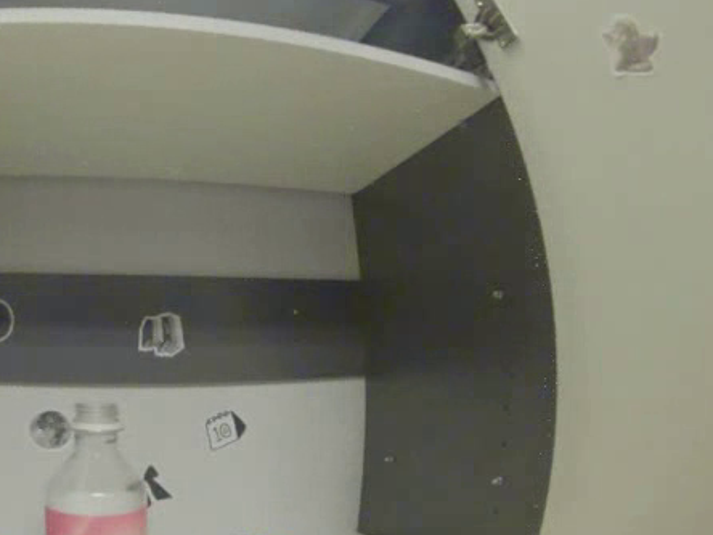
Please report the distance between the lens and the cabinet at column 130, row 98. I need it in centimeters.

35.5 centimeters

Give me the range from the camera to the point at column 68, row 360. I need it in centimeters.

41.7 centimeters

Please tell me the depth of the point at column 204, row 455 as seen from the camera. I need it in centimeters.

47.0 centimeters

